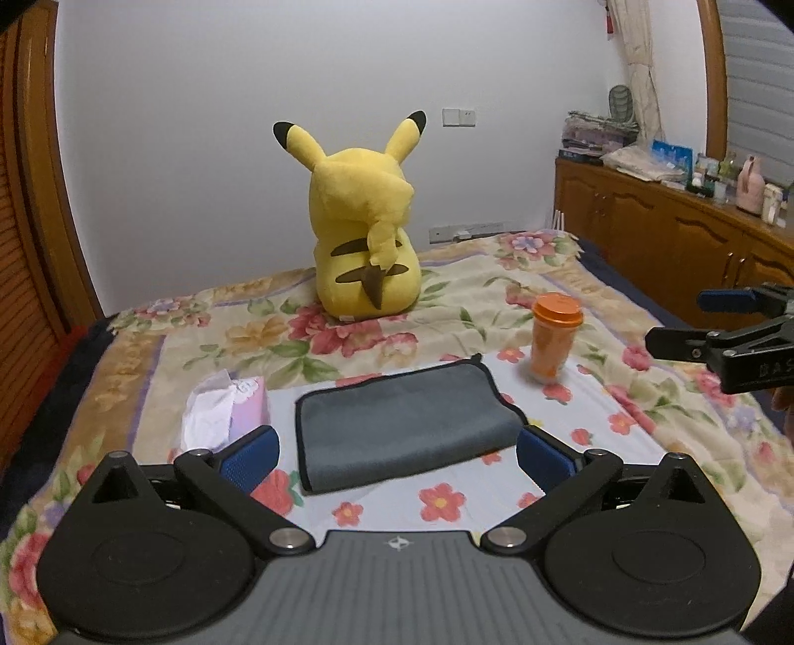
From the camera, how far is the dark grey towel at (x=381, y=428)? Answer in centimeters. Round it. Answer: Maybe 49 cm.
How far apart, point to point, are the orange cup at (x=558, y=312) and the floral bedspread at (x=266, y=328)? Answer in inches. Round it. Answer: 24 in or so.
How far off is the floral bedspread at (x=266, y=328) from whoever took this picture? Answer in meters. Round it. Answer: The floral bedspread at (x=266, y=328) sits about 0.80 m away.
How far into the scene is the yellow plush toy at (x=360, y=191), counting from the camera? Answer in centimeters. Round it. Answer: The camera is 65 cm from the yellow plush toy at (x=360, y=191).
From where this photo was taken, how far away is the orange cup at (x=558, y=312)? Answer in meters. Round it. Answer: Depth: 0.50 m.
